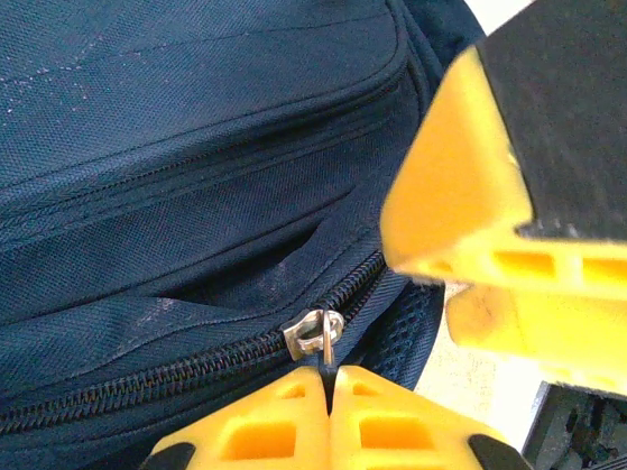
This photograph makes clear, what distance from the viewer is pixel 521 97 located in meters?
0.059

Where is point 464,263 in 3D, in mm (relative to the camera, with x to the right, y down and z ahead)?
(22, 4, 64)

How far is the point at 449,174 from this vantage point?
0.066m

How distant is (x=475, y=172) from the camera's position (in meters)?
0.060

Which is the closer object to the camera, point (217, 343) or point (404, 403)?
point (404, 403)

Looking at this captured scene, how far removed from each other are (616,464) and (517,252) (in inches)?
11.85

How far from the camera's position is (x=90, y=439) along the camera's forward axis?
0.366 feet

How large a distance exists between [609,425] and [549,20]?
316 mm

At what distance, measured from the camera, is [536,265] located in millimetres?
60

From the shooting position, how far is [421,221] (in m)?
0.072

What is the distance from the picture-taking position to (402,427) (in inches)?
2.81

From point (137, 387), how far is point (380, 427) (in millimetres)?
72

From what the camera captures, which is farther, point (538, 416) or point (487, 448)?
point (538, 416)

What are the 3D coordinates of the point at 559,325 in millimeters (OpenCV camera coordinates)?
(65, 24, 115)

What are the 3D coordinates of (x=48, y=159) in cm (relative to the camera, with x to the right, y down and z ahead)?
(-7.0, -2.0, 11.7)

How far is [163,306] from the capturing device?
124mm

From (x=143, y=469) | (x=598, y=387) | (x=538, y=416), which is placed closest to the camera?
(x=143, y=469)

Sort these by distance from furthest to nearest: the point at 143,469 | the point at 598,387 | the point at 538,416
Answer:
the point at 538,416
the point at 598,387
the point at 143,469

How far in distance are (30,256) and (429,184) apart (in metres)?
0.102

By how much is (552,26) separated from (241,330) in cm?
10.3

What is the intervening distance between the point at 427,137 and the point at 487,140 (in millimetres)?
14

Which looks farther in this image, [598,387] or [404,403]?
[598,387]

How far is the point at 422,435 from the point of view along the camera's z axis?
70 millimetres
